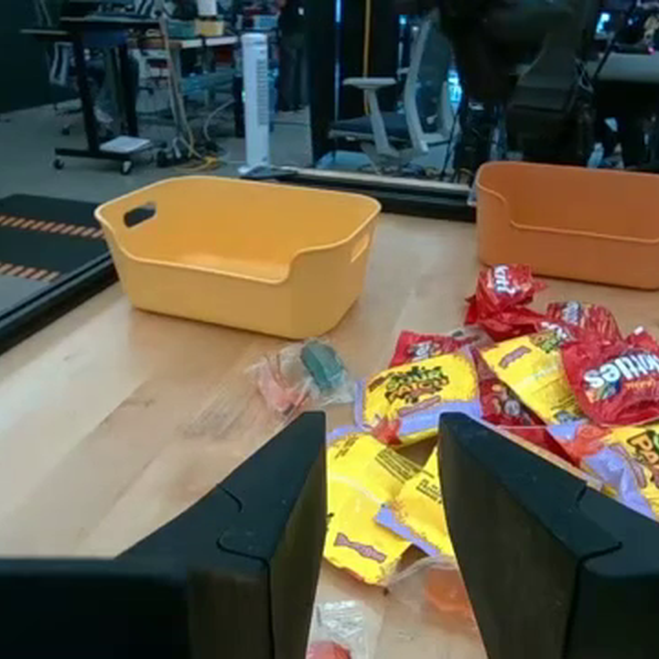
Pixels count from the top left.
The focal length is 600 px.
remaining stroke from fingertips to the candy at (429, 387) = 0.218 m
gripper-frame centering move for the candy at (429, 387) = right: 0.042 m, down: 0.091 m
